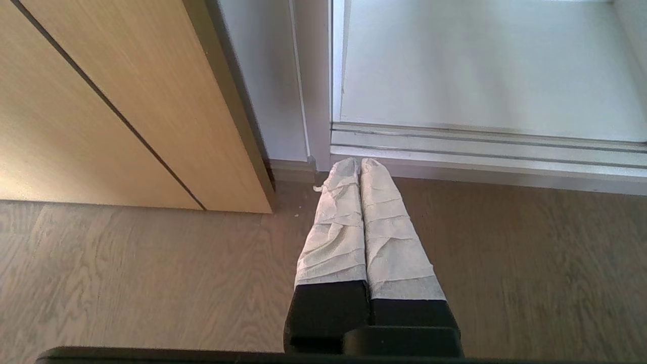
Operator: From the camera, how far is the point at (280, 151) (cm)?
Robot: It's about 69.9 cm away.
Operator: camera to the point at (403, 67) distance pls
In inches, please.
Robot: It's roughly 33.2 in from the lens.
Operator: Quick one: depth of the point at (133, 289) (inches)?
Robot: I'd say 26.3 in.
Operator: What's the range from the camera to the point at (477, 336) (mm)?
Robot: Looks like 638 mm.
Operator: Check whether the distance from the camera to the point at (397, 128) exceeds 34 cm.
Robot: Yep
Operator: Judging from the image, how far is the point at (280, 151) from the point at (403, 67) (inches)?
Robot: Looks like 15.8 in.
